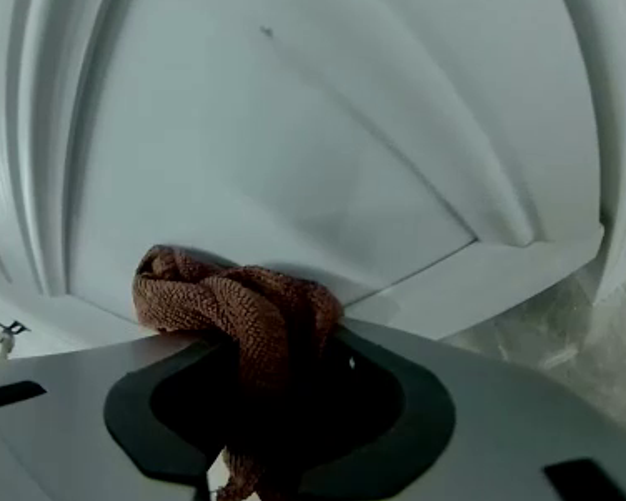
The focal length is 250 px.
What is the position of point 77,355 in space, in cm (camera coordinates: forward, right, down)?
(5.9, -7.1, 3.8)

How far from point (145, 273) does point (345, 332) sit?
8.8 centimetres

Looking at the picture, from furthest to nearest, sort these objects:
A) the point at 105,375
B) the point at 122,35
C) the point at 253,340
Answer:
the point at 253,340 > the point at 105,375 > the point at 122,35

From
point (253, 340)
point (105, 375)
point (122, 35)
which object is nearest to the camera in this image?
point (122, 35)

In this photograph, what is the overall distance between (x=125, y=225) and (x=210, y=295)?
0.04 metres

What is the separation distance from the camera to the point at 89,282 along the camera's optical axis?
0.10m

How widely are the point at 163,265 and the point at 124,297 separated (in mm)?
48

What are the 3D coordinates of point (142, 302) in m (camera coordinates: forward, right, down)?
(0.095, -0.071, 0.025)

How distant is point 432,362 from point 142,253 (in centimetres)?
11.1

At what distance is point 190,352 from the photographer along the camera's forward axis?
77 mm

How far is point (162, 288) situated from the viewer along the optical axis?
9.3 cm

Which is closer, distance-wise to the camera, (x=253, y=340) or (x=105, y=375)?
(x=105, y=375)

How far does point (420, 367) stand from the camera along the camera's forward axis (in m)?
0.08

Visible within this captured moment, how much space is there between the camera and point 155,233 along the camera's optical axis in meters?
0.10

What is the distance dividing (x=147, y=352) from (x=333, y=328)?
0.218ft

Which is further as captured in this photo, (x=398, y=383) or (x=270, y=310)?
(x=270, y=310)

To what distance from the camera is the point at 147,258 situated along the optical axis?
9.6cm

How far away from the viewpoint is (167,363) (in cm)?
6.9

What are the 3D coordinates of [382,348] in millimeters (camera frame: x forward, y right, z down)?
(86, 23, 33)

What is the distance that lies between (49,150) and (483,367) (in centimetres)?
14.8

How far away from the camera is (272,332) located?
3.56 inches

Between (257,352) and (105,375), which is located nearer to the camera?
(105,375)

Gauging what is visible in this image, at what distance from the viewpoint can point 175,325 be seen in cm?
9.4
